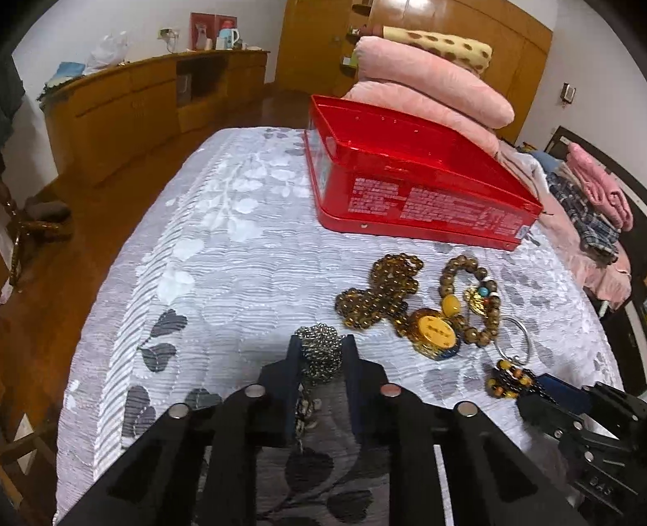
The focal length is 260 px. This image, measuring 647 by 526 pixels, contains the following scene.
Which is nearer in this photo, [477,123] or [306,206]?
[306,206]

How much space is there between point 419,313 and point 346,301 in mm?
47

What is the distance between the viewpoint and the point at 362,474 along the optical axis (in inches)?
3.26

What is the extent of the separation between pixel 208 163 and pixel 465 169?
14.13 inches

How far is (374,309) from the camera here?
0.455 ft

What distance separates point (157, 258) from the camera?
0.145 m

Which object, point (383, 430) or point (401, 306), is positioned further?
point (401, 306)

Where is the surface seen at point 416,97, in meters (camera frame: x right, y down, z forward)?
(0.331, -0.600, 0.729)

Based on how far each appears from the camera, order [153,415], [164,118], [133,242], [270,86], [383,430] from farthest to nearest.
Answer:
[270,86] > [164,118] > [133,242] > [153,415] > [383,430]

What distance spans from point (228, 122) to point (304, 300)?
2.068 meters

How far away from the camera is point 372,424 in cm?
6.3

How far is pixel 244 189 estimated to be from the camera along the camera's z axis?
214mm

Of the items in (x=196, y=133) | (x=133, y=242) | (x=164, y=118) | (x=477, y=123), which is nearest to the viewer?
(x=133, y=242)

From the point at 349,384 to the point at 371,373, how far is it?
0.034ft

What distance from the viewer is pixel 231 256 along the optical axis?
159 millimetres

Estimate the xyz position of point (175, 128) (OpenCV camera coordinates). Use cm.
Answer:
(-97.6, -91.3, 130.9)

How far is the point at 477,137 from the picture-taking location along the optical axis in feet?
2.484

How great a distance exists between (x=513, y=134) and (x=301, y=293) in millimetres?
3770

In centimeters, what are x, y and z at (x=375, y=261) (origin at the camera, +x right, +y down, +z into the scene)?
(3.7, -0.1, 18.0)

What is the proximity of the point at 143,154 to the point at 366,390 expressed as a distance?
1.686 m

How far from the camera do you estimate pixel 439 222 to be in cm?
19.7

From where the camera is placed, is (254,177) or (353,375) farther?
(254,177)

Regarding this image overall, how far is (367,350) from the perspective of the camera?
5.10 inches
